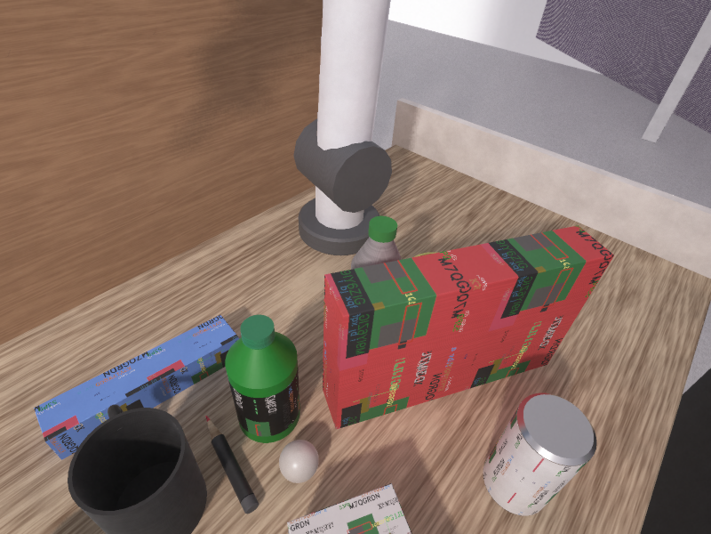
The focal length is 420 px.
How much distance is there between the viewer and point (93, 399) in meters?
0.439

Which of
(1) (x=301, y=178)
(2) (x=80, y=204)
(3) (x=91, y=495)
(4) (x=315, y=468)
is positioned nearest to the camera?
(3) (x=91, y=495)

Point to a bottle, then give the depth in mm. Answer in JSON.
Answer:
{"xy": [264, 381], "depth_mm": 388}

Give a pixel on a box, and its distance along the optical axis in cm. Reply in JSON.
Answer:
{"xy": [451, 319], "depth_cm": 40.7}

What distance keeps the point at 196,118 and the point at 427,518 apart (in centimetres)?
81.9

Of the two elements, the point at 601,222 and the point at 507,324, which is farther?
the point at 601,222

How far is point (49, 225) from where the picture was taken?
0.751m

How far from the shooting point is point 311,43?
1.005 metres

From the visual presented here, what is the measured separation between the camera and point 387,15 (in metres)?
0.519

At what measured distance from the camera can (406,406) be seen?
49.6cm

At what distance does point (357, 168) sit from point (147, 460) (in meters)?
0.435

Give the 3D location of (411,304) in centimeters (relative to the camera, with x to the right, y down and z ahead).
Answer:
(4.9, 3.3, 36.9)

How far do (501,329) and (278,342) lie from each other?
0.773 ft

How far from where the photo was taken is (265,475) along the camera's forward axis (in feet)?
1.420

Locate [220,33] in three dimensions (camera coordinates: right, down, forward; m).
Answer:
(-0.262, -0.454, 0.824)

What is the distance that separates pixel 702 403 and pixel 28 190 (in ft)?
3.951

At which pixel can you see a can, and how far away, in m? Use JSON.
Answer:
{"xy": [538, 453], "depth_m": 0.346}

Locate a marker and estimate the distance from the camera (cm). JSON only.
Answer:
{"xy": [233, 469], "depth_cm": 42.1}

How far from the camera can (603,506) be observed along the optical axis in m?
0.430

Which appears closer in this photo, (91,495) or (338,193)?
(91,495)

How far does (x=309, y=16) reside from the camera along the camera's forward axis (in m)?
0.964
